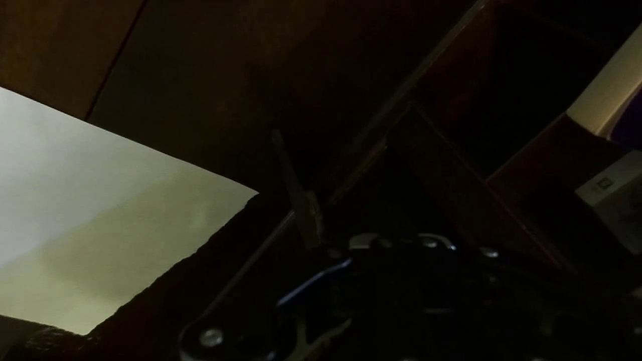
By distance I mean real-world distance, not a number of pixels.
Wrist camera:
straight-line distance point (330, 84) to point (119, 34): 17.6 centimeters
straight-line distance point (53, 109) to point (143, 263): 20.0 centimeters
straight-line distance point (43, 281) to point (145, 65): 28.0 centimeters
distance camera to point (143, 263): 42.6 centimeters
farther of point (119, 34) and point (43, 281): Point (43, 281)
